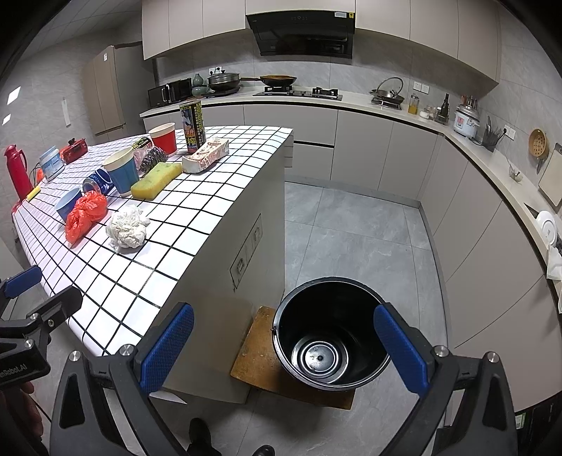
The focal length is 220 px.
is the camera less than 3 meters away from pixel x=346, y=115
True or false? true
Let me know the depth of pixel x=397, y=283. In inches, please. around 47.3 inches
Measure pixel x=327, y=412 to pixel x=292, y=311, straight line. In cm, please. around 70.4 centimeters
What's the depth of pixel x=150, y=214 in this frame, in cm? around 30.1 centimeters
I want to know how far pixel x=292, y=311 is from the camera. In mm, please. around 451 millimeters
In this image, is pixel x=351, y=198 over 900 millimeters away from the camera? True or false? true
